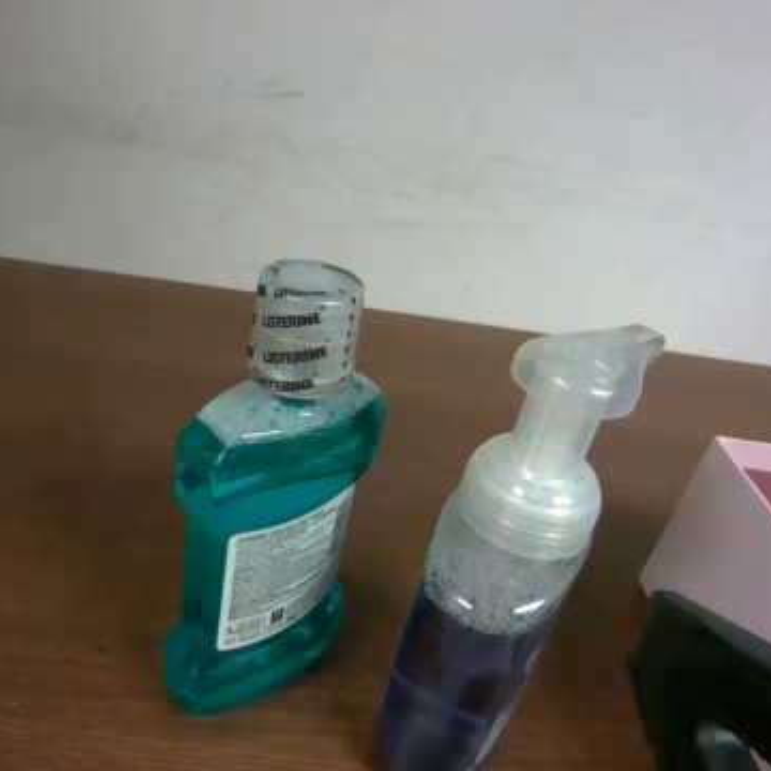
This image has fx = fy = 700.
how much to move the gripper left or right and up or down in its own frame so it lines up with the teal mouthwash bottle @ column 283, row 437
0.2 in left, 1.2 in down.
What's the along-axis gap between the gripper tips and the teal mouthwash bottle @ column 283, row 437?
4.2 in.
